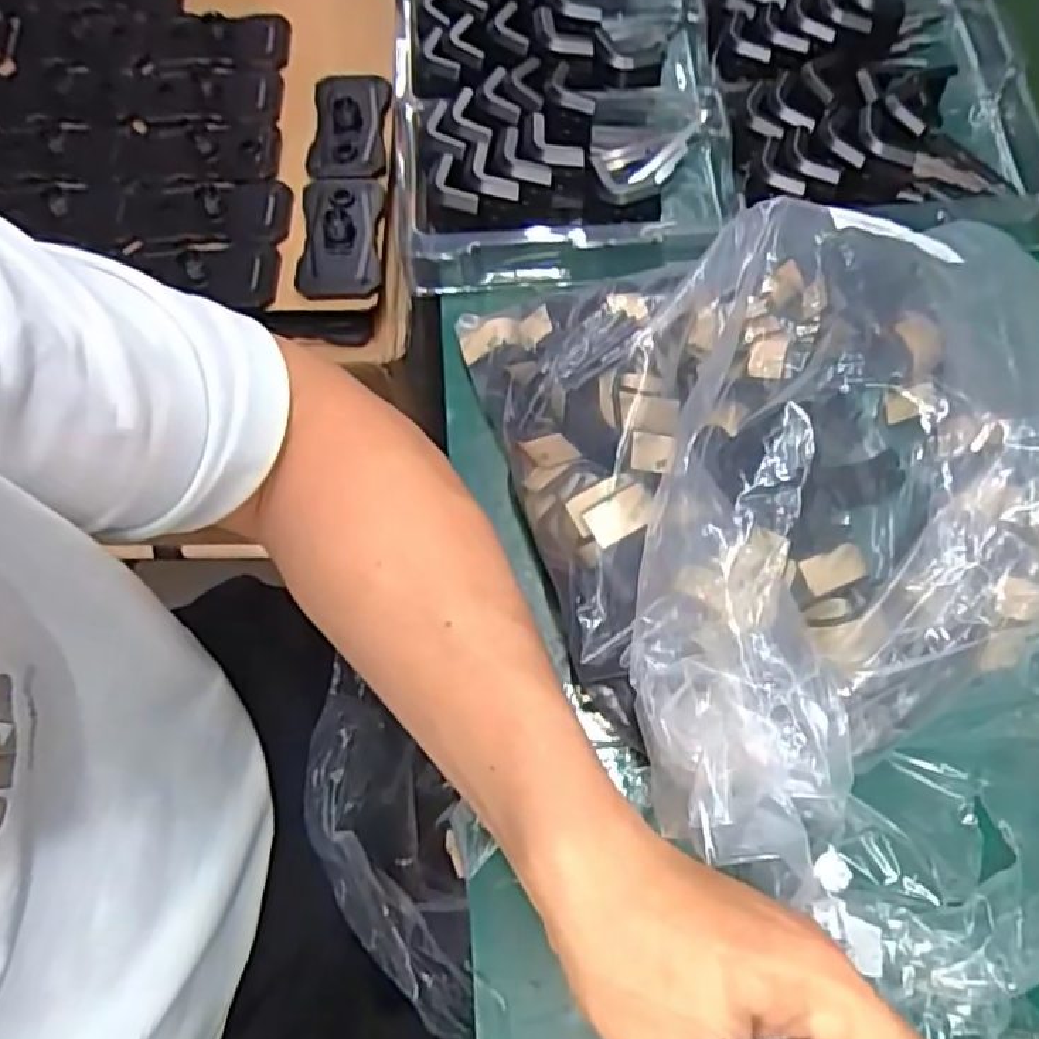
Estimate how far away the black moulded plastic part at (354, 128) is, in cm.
63.7
